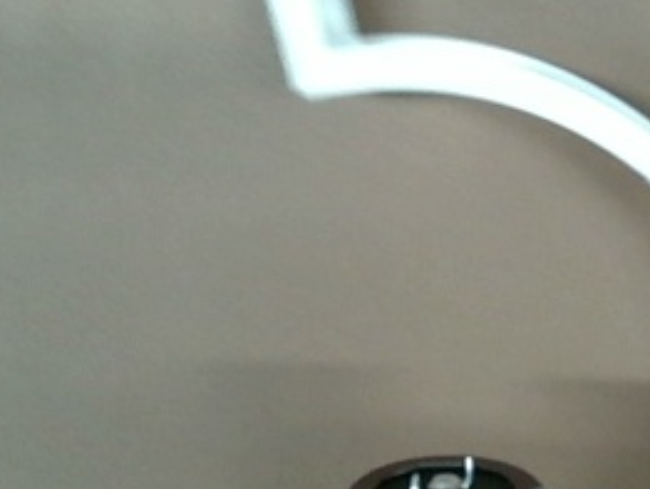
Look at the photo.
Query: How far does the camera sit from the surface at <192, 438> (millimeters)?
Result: About 242 mm
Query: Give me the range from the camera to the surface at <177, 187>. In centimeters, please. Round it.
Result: About 23 cm
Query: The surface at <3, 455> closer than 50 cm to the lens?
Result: Yes
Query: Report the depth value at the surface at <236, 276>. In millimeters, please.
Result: About 228 mm
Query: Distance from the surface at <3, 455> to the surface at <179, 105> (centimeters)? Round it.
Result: About 10 cm
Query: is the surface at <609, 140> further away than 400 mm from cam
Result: No
